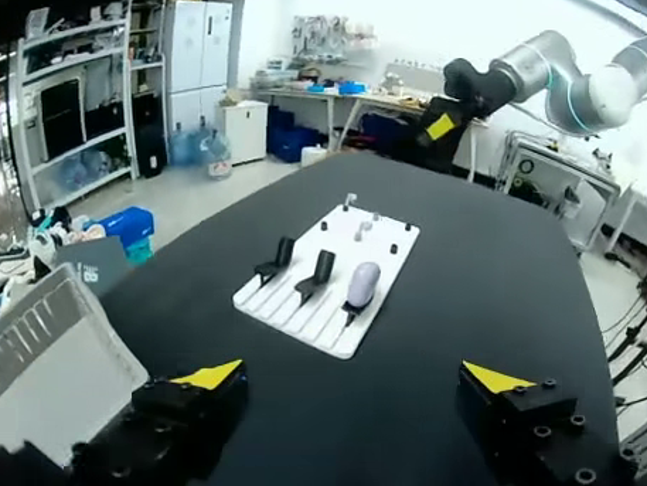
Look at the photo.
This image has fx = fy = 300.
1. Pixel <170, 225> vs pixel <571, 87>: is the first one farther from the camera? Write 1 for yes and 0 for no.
1
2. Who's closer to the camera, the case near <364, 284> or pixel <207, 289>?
case near <364, 284>
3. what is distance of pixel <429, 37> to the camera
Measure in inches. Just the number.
97.2
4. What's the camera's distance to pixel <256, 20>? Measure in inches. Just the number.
115.8
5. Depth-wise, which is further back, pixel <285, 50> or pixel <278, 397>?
pixel <285, 50>
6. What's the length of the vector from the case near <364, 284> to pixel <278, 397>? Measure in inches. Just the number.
5.7
